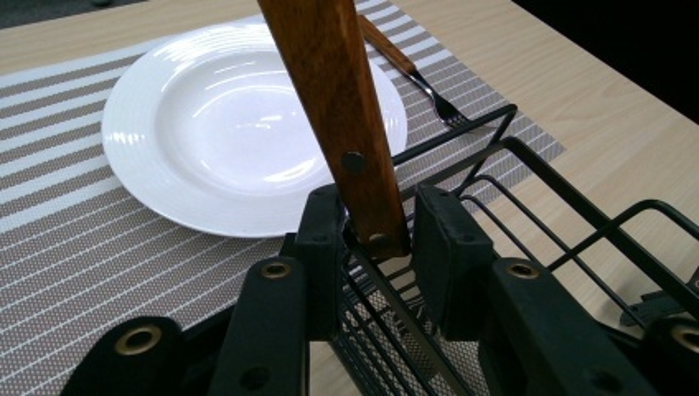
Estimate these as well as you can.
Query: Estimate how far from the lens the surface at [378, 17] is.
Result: 40.4 cm.
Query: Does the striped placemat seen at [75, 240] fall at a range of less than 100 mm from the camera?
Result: No.
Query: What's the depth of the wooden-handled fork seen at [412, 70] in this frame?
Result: 34.7 cm.
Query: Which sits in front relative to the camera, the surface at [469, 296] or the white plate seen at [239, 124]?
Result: The surface at [469, 296].
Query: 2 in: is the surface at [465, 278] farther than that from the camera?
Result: Yes.
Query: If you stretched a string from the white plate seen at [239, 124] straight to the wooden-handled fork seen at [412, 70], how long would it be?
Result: 17.5 cm.
